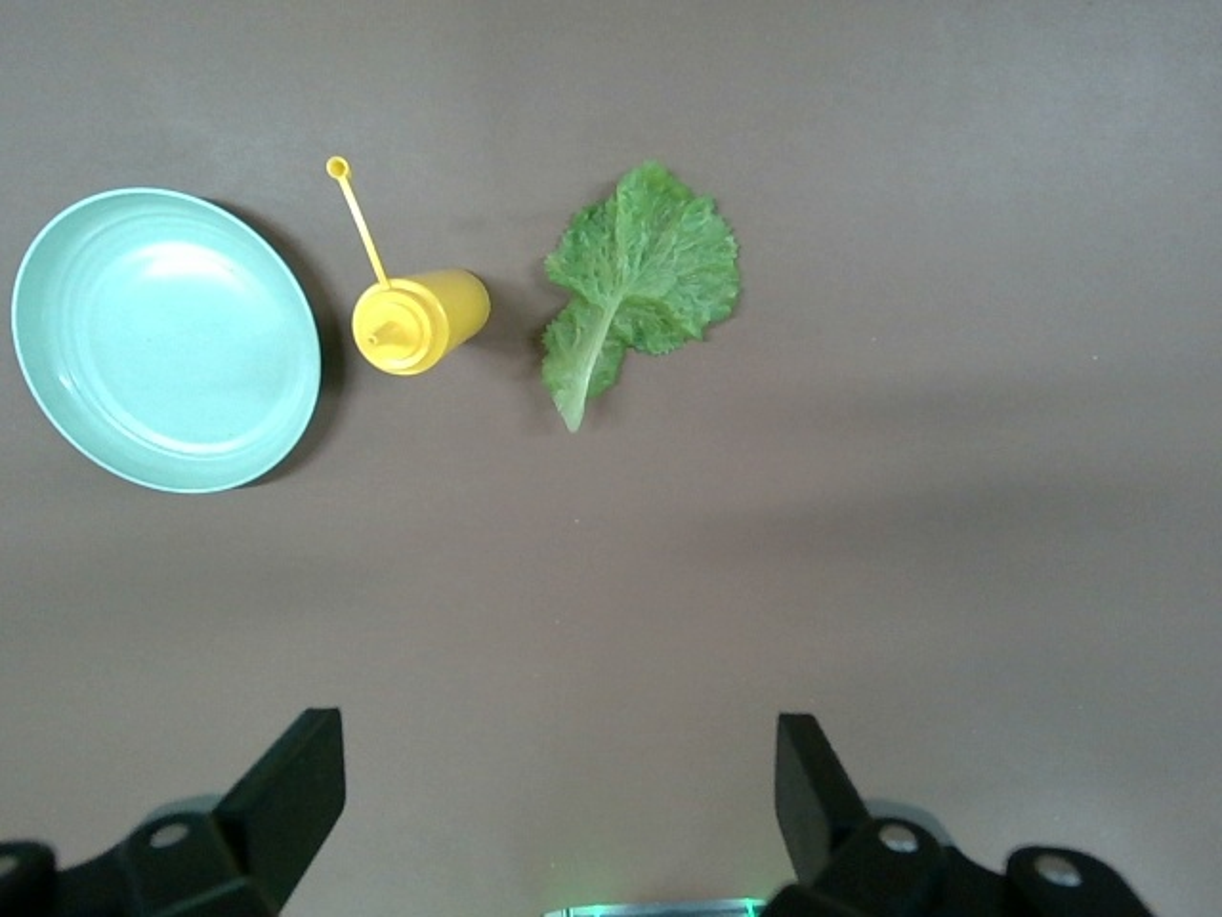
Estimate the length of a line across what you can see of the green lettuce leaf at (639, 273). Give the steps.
True size ≈ 14.1 cm
Edge pixels: (543, 345), (720, 214)
Size in pixels = sqrt((720 - 543)^2 + (345 - 214)^2) = 220 px
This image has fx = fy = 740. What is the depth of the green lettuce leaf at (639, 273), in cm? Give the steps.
Depth = focal length * true size / size in pixels = 740 * 14.1 / 220 = 47.4 cm
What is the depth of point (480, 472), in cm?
53.0
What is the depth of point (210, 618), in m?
0.56
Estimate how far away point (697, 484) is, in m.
0.53
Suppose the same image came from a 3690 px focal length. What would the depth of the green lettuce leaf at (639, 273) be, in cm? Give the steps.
Depth = focal length * true size / size in pixels = 3690 * 14.1 / 220 = 236.5 cm
